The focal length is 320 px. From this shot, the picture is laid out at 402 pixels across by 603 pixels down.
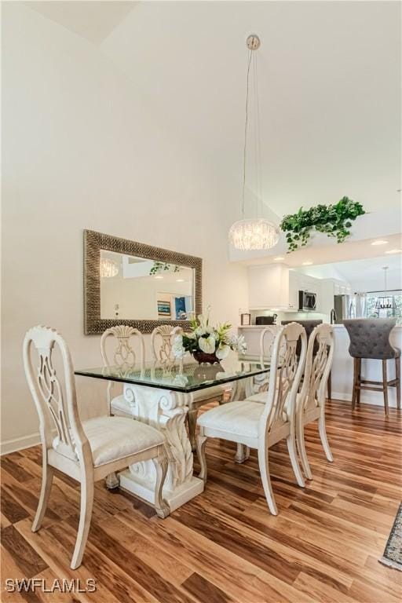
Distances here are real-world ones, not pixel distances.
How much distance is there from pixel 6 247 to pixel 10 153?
2.72 ft

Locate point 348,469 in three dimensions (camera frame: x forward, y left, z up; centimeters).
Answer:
(228, -104, -118)

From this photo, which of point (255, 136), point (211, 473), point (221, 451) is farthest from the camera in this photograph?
point (255, 136)

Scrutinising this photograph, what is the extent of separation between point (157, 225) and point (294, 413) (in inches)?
118

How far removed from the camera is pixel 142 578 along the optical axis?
132 centimetres

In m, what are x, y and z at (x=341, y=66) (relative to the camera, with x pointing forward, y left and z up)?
(3.26, -1.42, 2.37)

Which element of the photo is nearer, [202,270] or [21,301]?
[21,301]

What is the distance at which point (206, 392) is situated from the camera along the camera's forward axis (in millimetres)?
2549

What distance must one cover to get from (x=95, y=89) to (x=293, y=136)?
98.5 inches

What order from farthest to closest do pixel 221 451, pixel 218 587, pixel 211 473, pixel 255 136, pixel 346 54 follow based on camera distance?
pixel 255 136, pixel 346 54, pixel 221 451, pixel 211 473, pixel 218 587

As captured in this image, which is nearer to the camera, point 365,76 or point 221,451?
point 221,451

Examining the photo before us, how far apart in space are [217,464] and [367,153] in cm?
421

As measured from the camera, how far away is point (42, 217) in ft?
9.94

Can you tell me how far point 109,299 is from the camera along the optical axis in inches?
141

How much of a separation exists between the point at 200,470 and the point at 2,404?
1.79 metres

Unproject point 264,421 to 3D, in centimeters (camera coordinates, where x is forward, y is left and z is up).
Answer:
(179, -35, -66)

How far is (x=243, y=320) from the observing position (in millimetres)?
5586

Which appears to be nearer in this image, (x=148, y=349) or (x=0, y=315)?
(x=0, y=315)

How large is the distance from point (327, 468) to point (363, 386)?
1927 millimetres

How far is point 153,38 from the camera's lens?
3375mm

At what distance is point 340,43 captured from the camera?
3.05m

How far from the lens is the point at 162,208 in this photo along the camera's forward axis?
14.1ft

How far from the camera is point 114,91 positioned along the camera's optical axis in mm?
3711
